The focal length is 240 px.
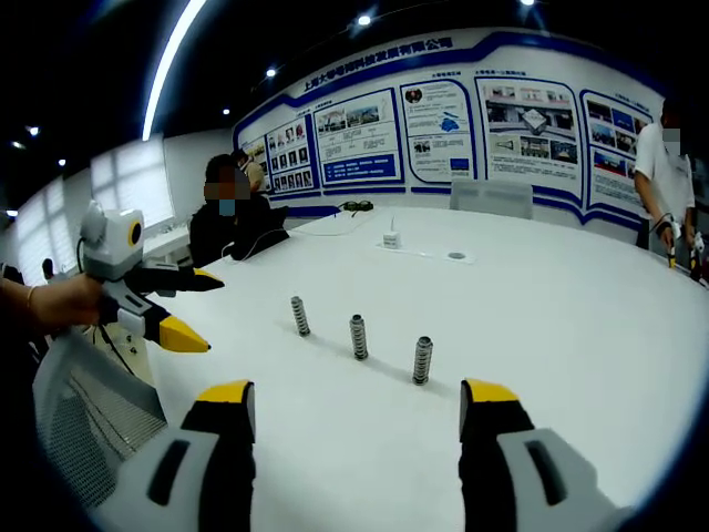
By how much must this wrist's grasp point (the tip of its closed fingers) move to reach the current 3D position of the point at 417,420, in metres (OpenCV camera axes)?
(0.050, 0.073, 0.053)

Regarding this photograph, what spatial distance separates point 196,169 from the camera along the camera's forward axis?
3.35m

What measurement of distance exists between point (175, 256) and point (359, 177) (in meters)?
2.43

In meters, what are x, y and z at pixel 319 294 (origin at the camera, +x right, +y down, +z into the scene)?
(-0.071, 0.037, 0.419)

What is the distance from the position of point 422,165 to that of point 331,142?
1213 mm

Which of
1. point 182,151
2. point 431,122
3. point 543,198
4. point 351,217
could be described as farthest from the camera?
point 182,151

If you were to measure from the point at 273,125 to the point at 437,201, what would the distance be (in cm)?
280.7

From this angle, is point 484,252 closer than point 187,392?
No

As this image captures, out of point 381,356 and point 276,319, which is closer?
point 381,356

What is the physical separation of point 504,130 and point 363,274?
6.585 ft

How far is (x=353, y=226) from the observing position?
863 mm

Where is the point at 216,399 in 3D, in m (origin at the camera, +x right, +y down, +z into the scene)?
(-0.068, 0.060, 0.085)

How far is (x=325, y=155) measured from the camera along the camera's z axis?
2702 mm

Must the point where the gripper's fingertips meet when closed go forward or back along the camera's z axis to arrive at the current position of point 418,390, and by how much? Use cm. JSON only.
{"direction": "forward", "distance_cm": 8.5}

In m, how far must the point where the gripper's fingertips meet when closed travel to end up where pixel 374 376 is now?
0.12

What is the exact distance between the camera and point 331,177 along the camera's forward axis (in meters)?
2.81

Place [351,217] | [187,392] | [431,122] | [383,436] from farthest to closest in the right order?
[431,122], [351,217], [187,392], [383,436]

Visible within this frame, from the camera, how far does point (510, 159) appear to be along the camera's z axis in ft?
5.03

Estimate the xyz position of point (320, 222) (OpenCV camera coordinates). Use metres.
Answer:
(-0.168, -0.230, 1.009)

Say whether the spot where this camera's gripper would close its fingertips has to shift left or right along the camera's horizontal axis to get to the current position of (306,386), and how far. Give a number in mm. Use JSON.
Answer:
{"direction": "left", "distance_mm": 61}

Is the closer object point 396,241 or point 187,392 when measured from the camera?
point 187,392

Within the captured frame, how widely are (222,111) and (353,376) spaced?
518.3cm

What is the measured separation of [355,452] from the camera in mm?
155

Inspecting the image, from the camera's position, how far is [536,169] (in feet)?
4.64

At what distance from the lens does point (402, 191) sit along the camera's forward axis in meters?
2.34

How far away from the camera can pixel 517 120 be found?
4.287 ft

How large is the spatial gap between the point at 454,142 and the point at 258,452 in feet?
7.68
